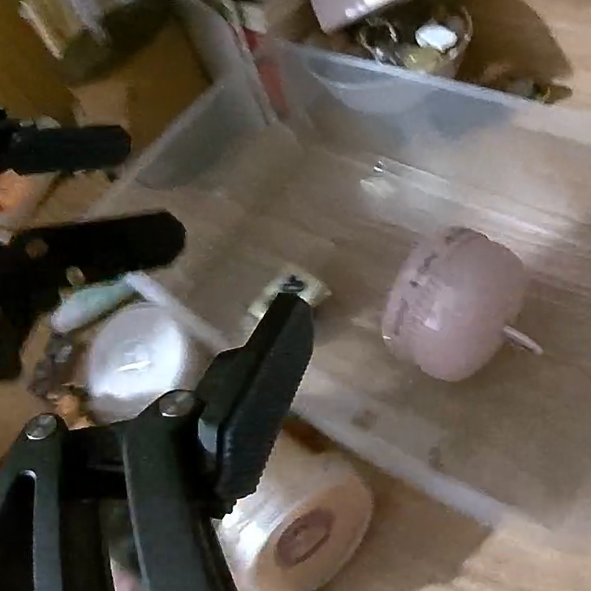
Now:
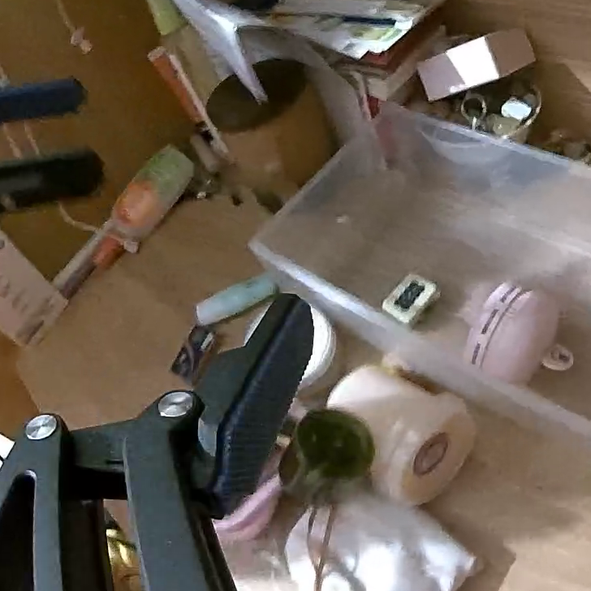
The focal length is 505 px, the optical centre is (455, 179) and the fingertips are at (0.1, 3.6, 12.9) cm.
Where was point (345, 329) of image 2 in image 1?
[204, 341]
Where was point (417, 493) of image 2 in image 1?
[294, 586]
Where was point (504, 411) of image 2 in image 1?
[412, 481]
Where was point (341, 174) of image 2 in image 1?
[206, 133]
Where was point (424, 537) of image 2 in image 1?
out of view
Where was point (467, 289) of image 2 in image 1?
[371, 283]
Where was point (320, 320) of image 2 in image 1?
[173, 330]
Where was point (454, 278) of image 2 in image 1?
[354, 269]
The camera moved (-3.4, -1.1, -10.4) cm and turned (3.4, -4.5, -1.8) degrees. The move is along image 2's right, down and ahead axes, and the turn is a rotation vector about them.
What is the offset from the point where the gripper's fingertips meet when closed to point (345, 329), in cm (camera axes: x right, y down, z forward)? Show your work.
Same point in image 1: (204, 341)
Lens distortion: too large to triangulate
Estimated depth ≈ 34.6 cm
Right of the camera ≈ -7.9 cm
Down from the camera ≈ 10.8 cm
Offset = (right, down, depth) − fingertips = (-7.9, 10.8, 34.6) − (0.1, 3.6, 12.9) = (-8.0, 7.2, 21.7) cm
Between the fingers? no
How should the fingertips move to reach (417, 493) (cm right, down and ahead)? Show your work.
Same point in image 1: (294, 586)
Lens distortion: too large to triangulate
Estimated depth ≈ 23.4 cm
Right of the camera ≈ -2.1 cm
Down from the camera ≈ 17.0 cm
Offset = (right, down, depth) − fingertips = (-2.1, 17.0, 23.4) − (0.1, 3.6, 12.9) = (-2.2, 13.4, 10.5) cm
Between the fingers? no
